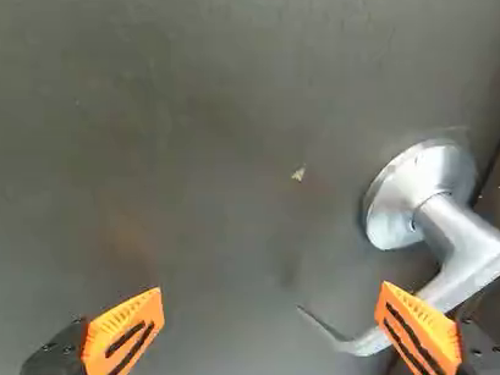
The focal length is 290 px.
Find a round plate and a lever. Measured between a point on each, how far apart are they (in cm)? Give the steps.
Round plate: pixel (437, 166), depth ≈ 18.3 cm
Lever: pixel (416, 200), depth ≈ 18.7 cm
Gap across the image ≈ 2.4 cm
Depth gap = 18.7 - 18.3 = 0.4 cm
Total distance = √(gap across the image² + depth gap²) = √(2.4² + 0.4²) = 2.4 cm
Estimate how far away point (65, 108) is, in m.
0.12
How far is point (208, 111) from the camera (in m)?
0.14
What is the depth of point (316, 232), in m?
0.20
